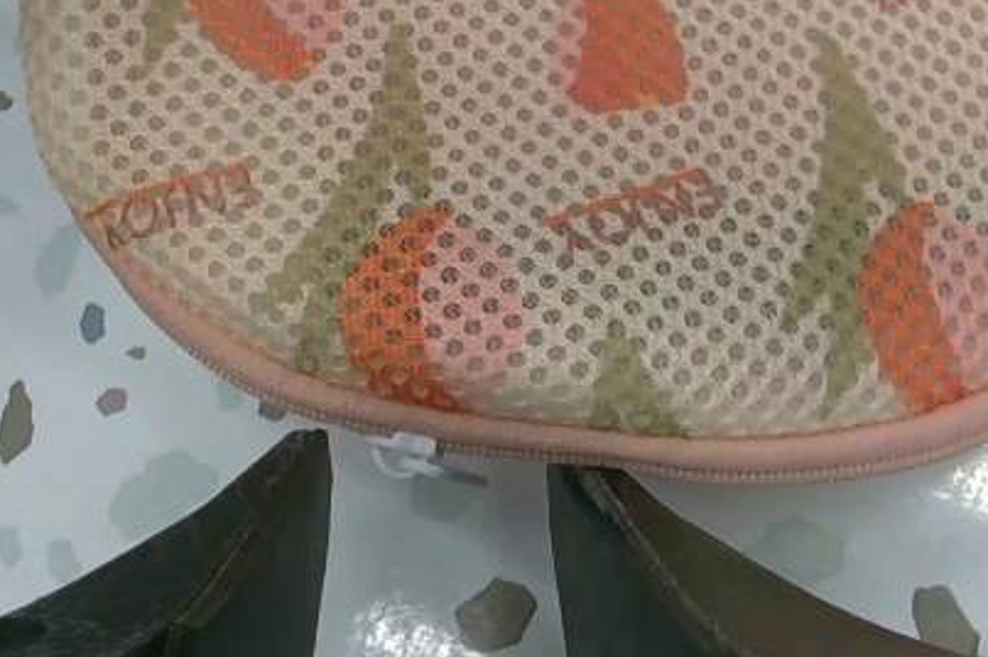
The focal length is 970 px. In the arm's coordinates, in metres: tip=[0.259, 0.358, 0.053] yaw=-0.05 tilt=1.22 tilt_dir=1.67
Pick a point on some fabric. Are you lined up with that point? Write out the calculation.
Fabric: at (638, 87)
Going straight down, the gripper lands at: (434, 457)
Offset right in the image ≈ 0.039 m
Offset up in the image ≈ 0.042 m
Image right, in the arm's axes = (cos(yaw), sin(yaw)) = (cos(-0.05), sin(-0.05)) = (0.999, -0.050)
Image up, in the arm's axes = (-sin(yaw), cos(yaw)) = (0.050, 0.999)
Move = offset right * image right + offset up * image up = 0.039 * (0.999, -0.050) + 0.042 * (0.050, 0.999) = (0.041, 0.040) m
New position = tip + move = (0.259, 0.358) + (0.041, 0.040) = (0.300, 0.398) m
Distance to move = sqrt(0.041^2 + 0.040^2) = 0.057 m
Lined up (within 0.02 m)? 0.057 >= 0.02, so no
